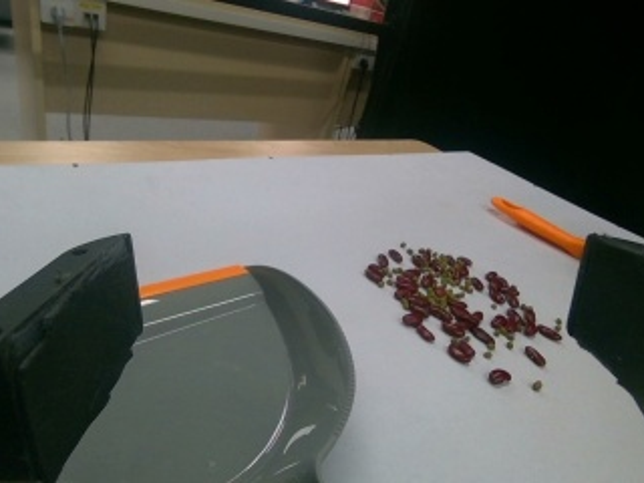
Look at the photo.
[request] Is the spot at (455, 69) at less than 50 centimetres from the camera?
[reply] no
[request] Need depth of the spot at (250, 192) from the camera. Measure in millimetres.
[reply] 401 millimetres
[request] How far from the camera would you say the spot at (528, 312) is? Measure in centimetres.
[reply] 33.4 centimetres
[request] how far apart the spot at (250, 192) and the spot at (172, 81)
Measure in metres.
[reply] 1.256 metres
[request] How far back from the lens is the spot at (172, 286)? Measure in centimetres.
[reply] 25.3 centimetres
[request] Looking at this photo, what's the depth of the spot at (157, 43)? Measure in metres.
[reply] 1.388 metres
